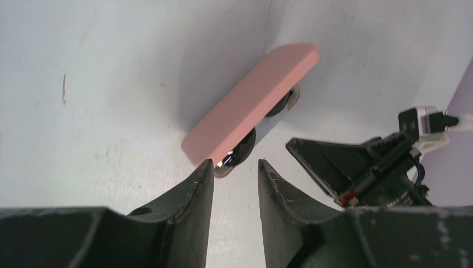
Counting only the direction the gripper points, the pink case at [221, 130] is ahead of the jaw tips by 6 cm.
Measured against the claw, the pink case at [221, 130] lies left.
